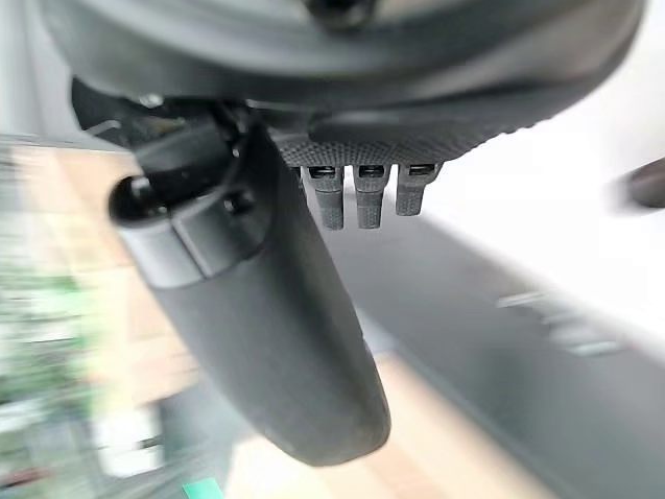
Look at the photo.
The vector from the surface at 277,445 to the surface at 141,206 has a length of 7.9 cm.
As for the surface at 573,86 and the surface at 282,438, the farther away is the surface at 282,438.
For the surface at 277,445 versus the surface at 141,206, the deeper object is the surface at 277,445.
